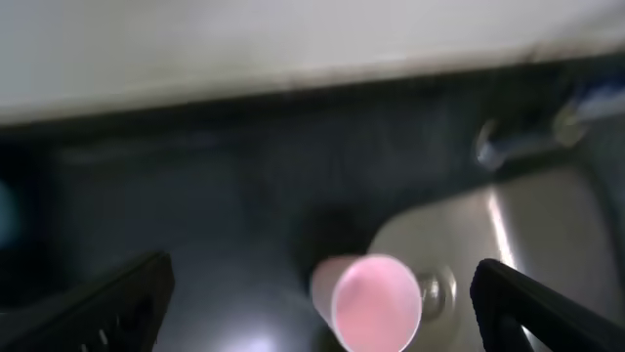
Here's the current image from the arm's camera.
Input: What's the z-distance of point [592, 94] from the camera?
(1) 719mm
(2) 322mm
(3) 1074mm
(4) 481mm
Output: 4
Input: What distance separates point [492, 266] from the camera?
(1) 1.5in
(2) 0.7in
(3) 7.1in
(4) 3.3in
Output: 4
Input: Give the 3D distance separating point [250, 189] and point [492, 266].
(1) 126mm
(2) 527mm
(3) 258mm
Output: 3
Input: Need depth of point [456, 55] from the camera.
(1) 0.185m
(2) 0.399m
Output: 2
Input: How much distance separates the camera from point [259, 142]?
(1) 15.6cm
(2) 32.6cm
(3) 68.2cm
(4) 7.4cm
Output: 2
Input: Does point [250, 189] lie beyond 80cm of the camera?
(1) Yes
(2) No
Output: 2
